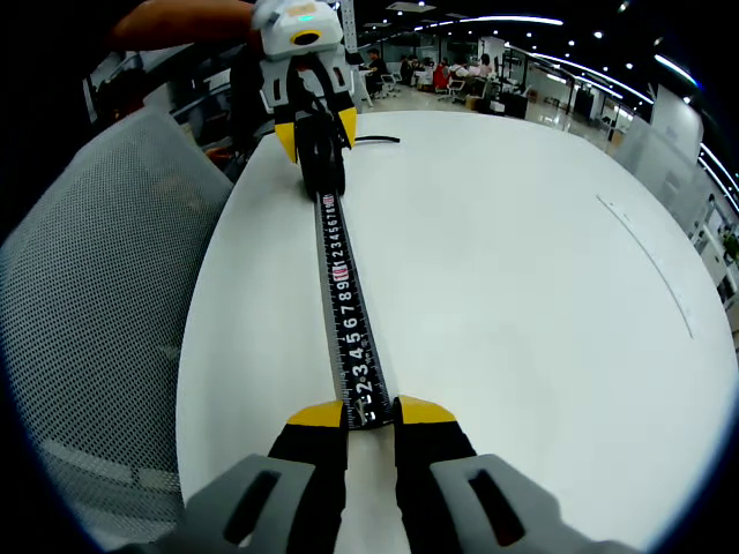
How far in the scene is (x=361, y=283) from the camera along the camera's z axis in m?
0.180

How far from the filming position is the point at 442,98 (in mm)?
3587

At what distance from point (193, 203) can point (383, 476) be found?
1.125ft

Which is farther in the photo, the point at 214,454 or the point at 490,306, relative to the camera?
the point at 490,306

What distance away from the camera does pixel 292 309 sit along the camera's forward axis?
0.552 ft

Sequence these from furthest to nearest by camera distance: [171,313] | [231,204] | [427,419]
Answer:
[231,204], [171,313], [427,419]

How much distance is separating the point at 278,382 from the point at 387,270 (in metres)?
0.112

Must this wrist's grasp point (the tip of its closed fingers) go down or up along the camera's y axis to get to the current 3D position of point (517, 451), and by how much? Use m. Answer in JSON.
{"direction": "down", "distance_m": 0.036}

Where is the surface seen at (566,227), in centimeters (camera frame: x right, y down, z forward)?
(22.6, -6.7, 21.6)

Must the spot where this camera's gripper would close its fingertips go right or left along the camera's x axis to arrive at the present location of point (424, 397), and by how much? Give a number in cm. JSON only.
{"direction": "right", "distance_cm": 2.5}

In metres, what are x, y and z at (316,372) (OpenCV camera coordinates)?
(-0.035, 0.053, 0.140)

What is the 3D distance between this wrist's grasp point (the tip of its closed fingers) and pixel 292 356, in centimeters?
6.2

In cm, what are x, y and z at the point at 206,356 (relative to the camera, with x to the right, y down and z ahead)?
(-12.6, 5.3, 14.6)

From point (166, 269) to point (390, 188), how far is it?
26.0 cm

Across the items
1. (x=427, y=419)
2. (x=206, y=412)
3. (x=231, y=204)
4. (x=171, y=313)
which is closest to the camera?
(x=427, y=419)

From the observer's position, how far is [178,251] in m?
0.204

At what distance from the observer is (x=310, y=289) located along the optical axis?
0.179 meters

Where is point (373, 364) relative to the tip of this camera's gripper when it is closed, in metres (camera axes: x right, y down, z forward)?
(-0.004, -0.019, 0.002)

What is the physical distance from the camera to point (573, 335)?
0.459ft

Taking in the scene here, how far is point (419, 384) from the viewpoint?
0.133 meters

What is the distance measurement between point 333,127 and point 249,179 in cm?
17.7

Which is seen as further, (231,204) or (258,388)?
(231,204)

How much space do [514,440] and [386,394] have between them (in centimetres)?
8.5

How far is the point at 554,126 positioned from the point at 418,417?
17.614 feet

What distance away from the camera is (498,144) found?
36.7 centimetres

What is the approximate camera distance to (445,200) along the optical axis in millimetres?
243

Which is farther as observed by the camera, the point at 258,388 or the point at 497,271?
the point at 497,271
